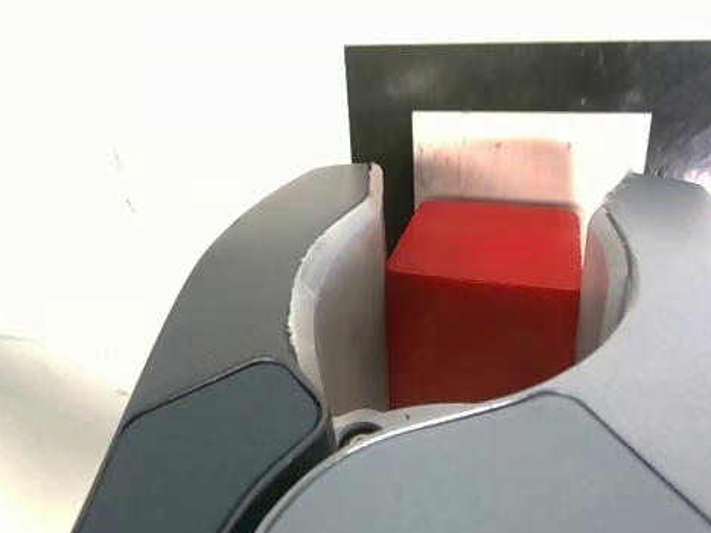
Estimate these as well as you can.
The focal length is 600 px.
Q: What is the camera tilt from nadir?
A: 32°.
